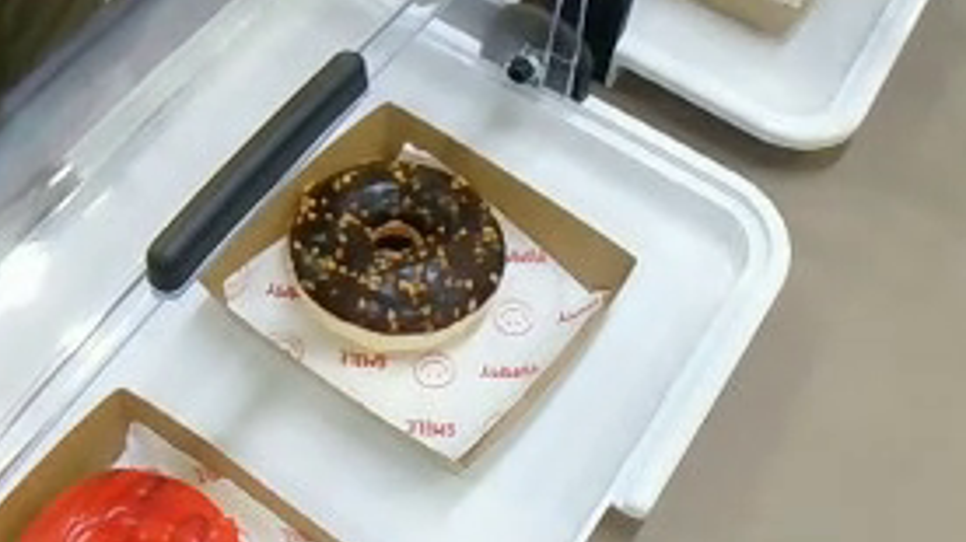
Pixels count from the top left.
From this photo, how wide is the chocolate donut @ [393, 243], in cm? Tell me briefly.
A grasp on the chocolate donut @ [393, 243] requires a jaw opening of about 9.1 centimeters.
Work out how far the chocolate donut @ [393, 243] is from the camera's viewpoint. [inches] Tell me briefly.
In this image, the depth of the chocolate donut @ [393, 243] is roughly 20.8 inches.
